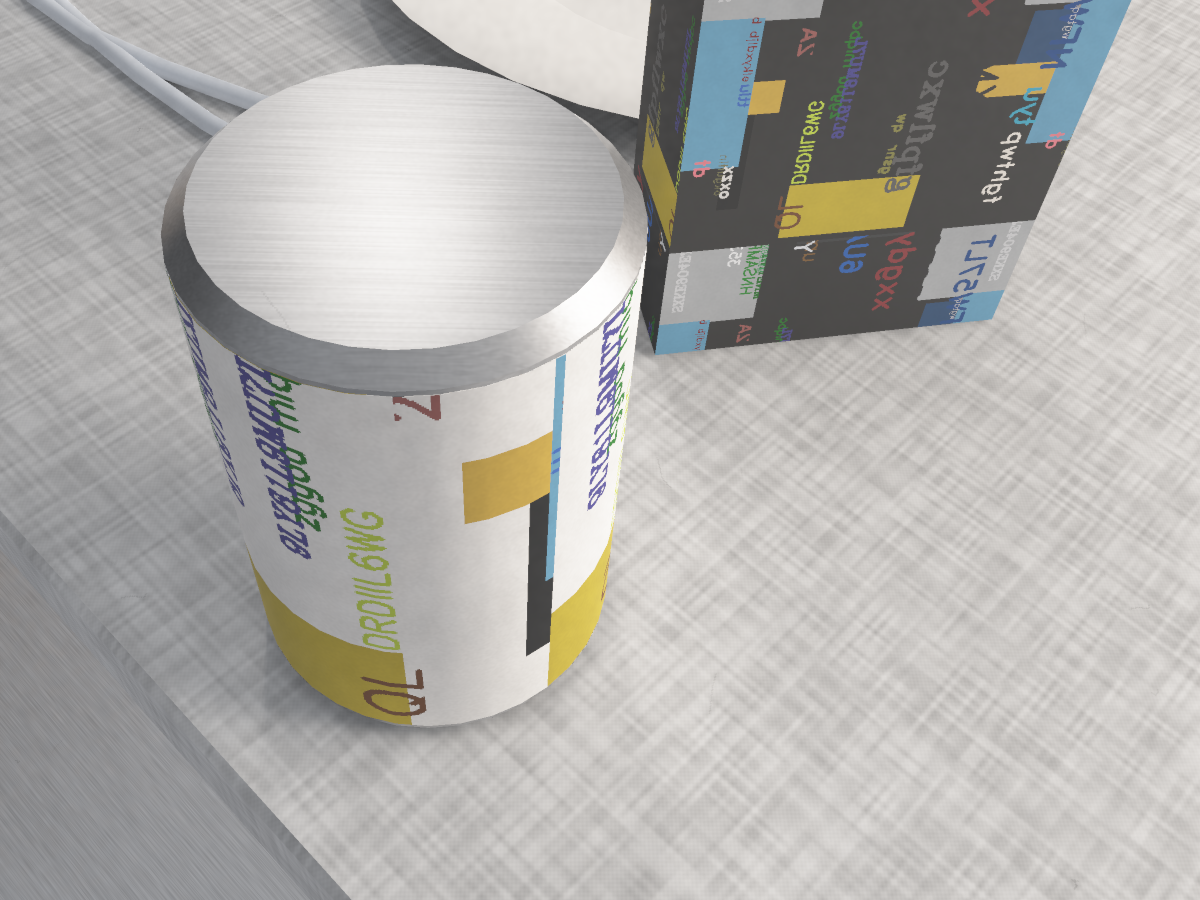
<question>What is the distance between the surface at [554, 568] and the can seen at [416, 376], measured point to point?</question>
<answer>62 millimetres</answer>
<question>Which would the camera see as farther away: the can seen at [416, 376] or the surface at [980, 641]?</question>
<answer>The surface at [980, 641]</answer>
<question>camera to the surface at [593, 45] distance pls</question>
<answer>388 millimetres</answer>
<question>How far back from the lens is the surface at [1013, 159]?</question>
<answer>289 millimetres</answer>
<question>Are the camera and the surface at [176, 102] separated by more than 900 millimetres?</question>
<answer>Nope</answer>
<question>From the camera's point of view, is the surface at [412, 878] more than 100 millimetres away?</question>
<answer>Yep</answer>
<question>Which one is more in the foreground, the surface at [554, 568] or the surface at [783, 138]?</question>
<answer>The surface at [554, 568]</answer>
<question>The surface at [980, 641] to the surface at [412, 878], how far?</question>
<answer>132 millimetres</answer>
